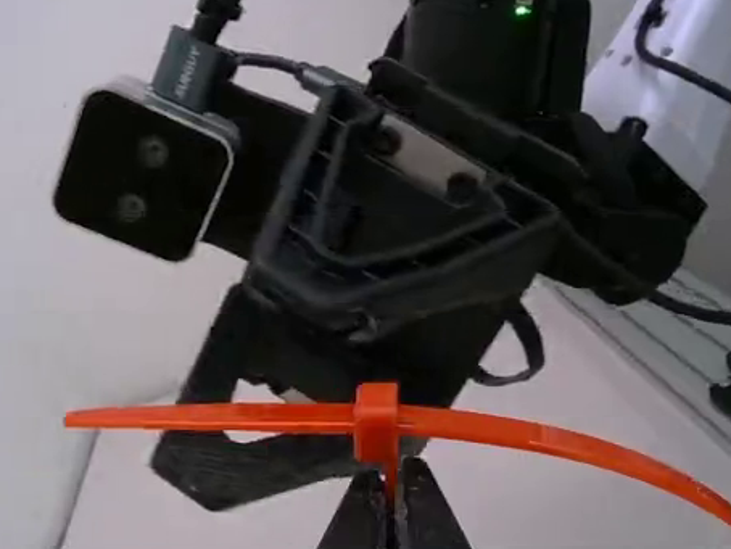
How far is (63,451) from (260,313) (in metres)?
0.818

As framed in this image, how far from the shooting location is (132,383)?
0.957 metres

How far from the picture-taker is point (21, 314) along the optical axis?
86.8cm

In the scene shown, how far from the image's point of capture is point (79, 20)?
2.447ft

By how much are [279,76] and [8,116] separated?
32.8cm

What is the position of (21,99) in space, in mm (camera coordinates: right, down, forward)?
(-412, -211, 762)

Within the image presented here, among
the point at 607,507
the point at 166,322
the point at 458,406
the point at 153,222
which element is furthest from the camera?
the point at 166,322

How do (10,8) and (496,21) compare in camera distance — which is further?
(10,8)

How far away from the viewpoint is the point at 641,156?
0.839 feet

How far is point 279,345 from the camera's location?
0.164 metres

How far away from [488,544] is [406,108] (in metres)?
0.469

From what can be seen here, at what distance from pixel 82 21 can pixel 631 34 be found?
0.677m

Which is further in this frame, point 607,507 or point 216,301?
point 216,301

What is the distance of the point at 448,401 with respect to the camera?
0.170 meters

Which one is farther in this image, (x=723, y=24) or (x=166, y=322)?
(x=166, y=322)

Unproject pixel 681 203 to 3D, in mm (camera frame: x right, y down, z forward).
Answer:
(138, -31, 269)

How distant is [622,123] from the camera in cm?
26.4

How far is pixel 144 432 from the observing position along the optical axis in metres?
0.905

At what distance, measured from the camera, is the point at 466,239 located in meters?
0.131

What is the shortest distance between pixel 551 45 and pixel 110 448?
2.831 feet

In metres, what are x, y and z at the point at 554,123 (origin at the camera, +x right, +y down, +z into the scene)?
(0.073, -0.059, 0.240)

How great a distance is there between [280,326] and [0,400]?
745 mm

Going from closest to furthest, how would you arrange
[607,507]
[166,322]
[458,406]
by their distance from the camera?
[607,507], [458,406], [166,322]
